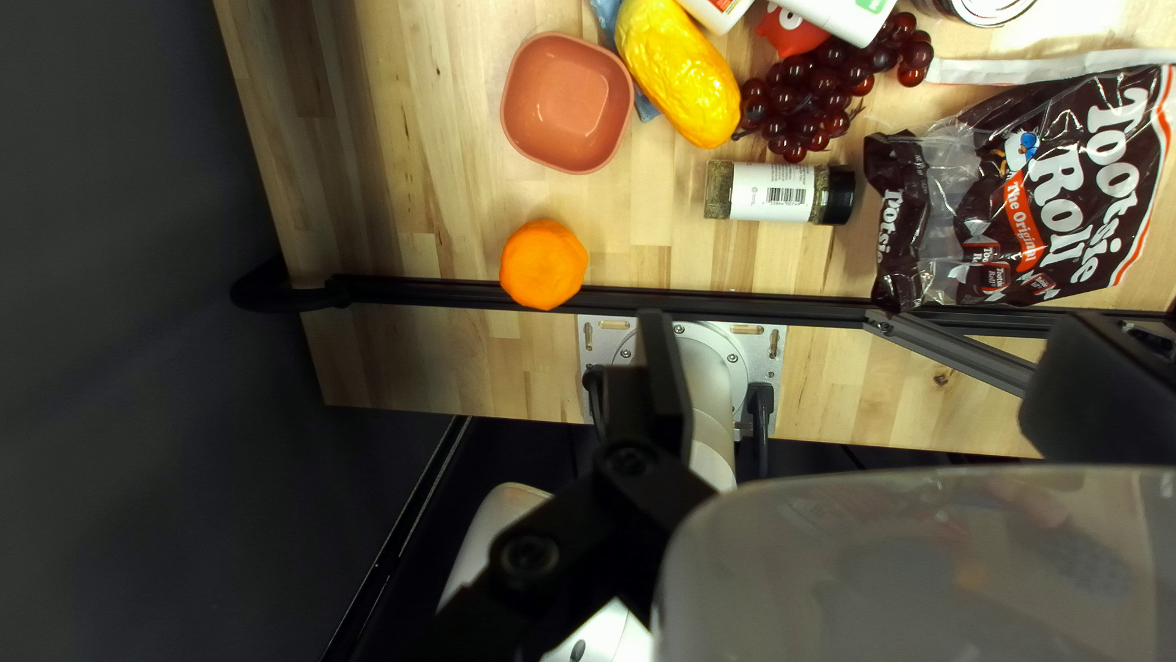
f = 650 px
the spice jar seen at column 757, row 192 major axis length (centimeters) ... 10.6
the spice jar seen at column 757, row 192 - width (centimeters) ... 4.1
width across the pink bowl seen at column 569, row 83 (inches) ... 3.8
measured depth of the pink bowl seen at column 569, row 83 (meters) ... 0.489
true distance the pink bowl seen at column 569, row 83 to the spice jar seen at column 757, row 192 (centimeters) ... 16.2
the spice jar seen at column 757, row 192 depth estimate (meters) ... 0.473
